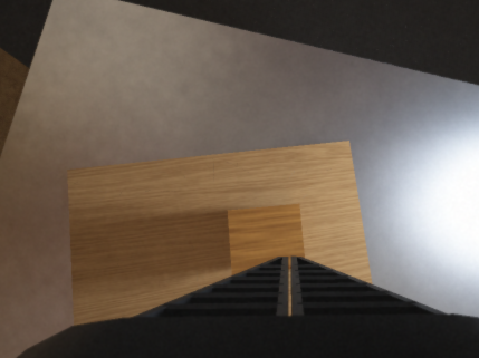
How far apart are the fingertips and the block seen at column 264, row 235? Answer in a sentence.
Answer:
The gap from the gripper tips to the block seen at column 264, row 235 is around 7.0 in.
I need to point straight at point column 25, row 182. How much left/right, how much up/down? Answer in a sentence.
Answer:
For a straight-on approach to point column 25, row 182, shift the end effector 10.4 in to the left and 0.1 in up.
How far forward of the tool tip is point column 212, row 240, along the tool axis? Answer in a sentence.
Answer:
The forward distance from the fingertips along the tool axis to point column 212, row 240 is 8.9 in.
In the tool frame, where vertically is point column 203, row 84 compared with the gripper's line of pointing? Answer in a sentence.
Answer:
In the gripper's frame, point column 203, row 84 sits relative to its pointing line, up or down, at 4.2 in up.
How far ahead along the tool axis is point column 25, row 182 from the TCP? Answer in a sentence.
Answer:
Projected onto the approach axis, the distance from the fingertips to point column 25, row 182 comes to 8.6 in.
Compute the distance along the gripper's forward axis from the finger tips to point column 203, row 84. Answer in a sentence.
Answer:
The gripper's remaining advance to be level with point column 203, row 84 is 10.6 in.
